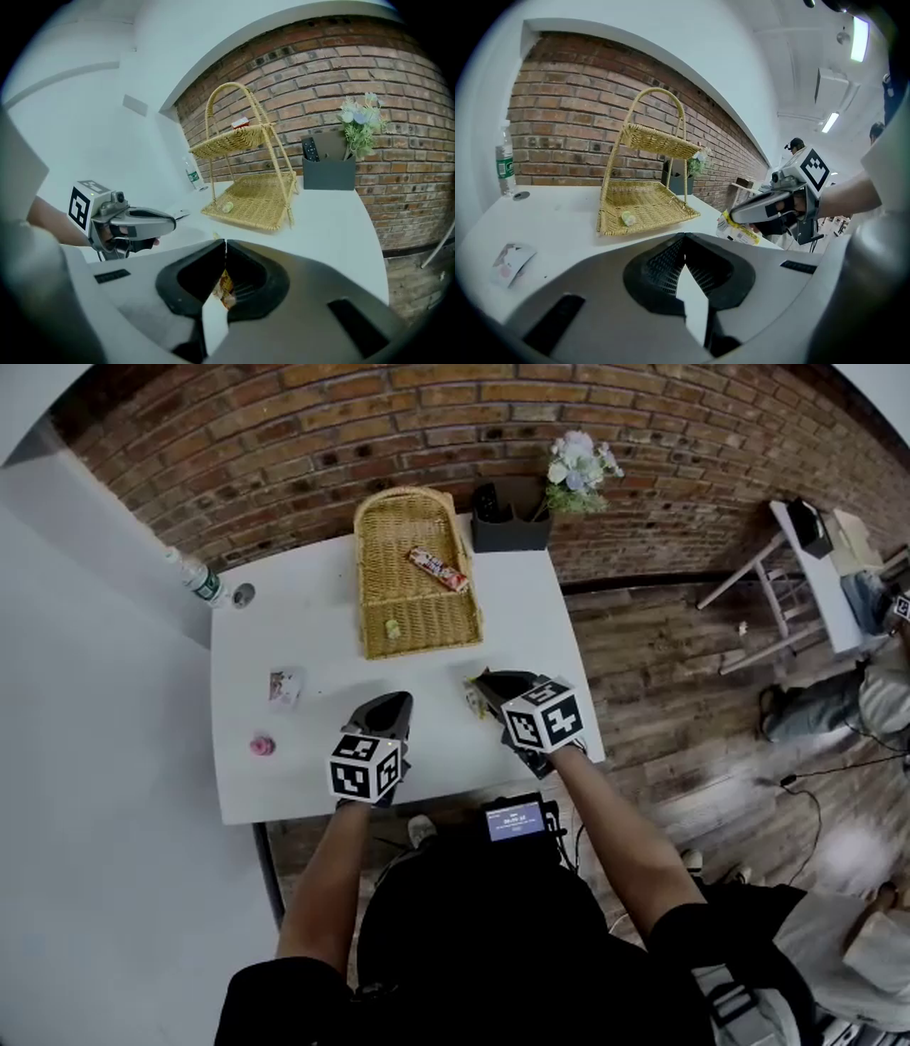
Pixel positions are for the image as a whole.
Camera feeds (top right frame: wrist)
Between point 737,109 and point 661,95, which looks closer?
point 661,95

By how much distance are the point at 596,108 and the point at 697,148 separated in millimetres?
509

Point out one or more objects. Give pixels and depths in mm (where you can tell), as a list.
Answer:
- two-tier wicker basket [642, 207]: 298 mm
- small flat packet [510, 256]

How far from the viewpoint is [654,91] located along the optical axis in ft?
0.671

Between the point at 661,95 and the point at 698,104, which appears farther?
the point at 698,104

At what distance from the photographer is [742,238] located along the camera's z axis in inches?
5.90

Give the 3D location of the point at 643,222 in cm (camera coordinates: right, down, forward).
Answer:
(-9.4, 9.7, 23.4)

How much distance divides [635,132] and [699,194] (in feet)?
3.061

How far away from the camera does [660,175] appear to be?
690 mm

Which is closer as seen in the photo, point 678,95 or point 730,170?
point 678,95

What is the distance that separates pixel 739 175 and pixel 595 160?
5.683 feet

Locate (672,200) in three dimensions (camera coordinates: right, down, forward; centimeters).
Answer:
(-3.4, 6.2, 35.4)

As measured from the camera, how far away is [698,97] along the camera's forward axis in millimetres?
661

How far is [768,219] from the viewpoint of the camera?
13.7 cm

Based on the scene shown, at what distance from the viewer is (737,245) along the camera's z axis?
6.8 centimetres

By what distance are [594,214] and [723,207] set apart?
1641 millimetres

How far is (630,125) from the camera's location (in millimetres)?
134

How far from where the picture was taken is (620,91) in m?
0.380
